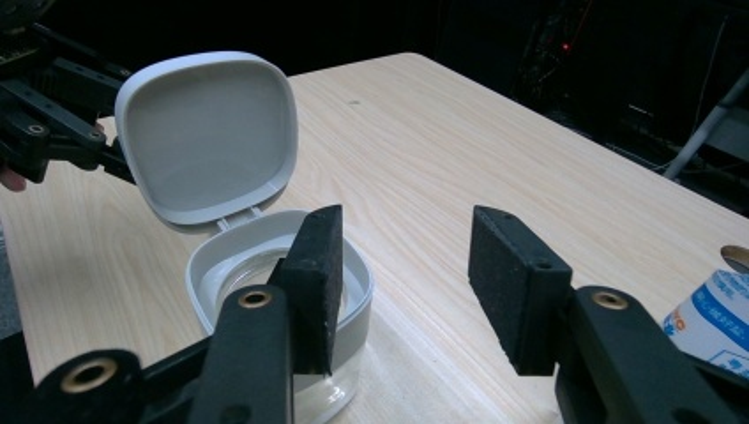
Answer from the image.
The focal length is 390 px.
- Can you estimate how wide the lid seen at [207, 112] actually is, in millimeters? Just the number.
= 74
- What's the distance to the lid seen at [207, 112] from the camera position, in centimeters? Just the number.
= 16.5
